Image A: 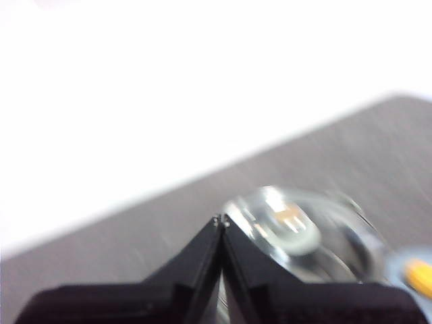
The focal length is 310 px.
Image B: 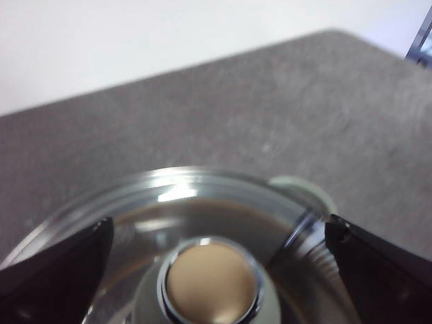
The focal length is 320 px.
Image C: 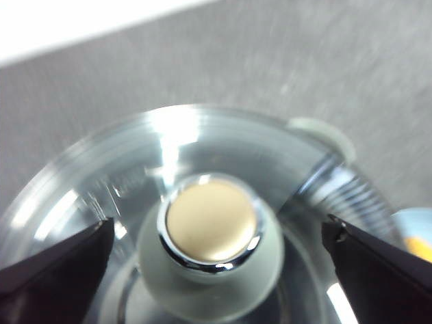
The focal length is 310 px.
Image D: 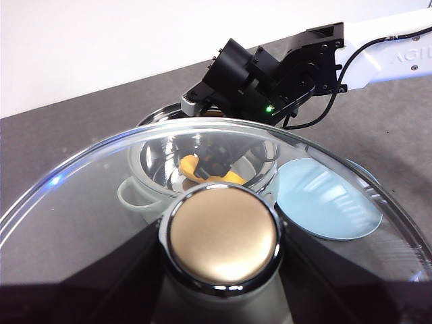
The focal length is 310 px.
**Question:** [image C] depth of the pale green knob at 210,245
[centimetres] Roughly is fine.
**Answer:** about 13 cm

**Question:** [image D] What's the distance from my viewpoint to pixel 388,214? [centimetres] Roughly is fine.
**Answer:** about 17 cm

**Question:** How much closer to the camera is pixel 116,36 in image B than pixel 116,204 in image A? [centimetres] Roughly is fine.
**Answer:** 29 cm

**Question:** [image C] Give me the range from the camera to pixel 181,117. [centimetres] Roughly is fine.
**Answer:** about 25 cm

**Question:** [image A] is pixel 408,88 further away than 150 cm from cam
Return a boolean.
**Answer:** false

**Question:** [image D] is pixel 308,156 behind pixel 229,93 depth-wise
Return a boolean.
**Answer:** false

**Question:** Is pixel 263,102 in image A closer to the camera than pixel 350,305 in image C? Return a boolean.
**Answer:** false

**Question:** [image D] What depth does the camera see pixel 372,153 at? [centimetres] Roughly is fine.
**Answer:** about 66 cm

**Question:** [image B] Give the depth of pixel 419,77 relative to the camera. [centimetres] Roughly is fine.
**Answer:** about 72 cm

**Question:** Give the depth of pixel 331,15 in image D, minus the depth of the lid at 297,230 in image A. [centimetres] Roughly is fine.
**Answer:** 73 cm

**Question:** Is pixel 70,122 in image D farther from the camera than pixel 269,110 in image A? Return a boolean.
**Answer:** false

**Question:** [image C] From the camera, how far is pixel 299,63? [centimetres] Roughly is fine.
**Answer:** about 51 cm

